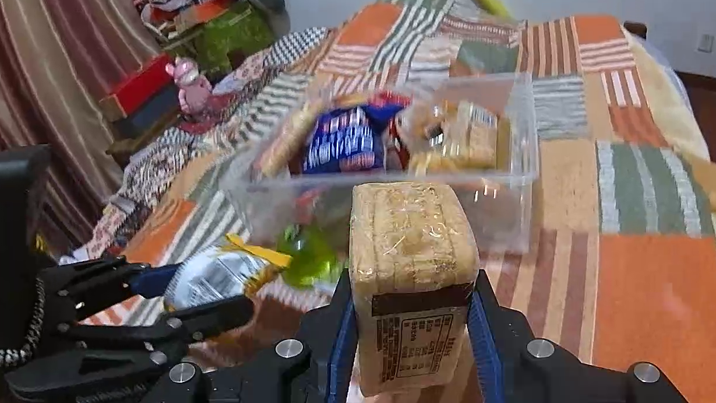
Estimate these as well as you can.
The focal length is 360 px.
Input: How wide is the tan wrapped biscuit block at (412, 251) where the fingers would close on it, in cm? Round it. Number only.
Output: 3
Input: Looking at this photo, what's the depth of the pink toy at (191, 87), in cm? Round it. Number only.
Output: 100
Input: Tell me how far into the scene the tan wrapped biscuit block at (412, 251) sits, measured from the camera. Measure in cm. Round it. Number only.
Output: 10
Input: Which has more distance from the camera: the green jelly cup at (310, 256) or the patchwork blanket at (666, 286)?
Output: green jelly cup
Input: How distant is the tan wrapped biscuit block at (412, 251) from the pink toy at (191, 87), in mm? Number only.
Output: 1212
